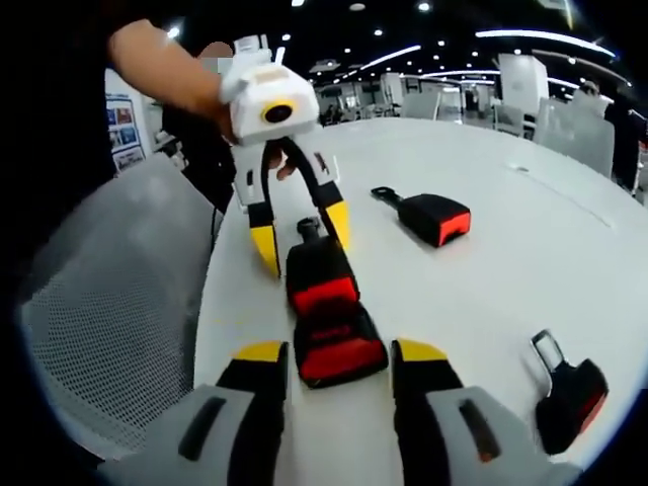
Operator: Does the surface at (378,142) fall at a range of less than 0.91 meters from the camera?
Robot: yes
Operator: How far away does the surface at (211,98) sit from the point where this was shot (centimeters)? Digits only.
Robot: 15
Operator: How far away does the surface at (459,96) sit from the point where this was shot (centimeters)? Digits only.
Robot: 393
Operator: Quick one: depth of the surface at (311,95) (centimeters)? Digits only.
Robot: 13
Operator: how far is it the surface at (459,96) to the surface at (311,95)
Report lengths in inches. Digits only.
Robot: 258
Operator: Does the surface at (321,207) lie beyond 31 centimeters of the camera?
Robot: no
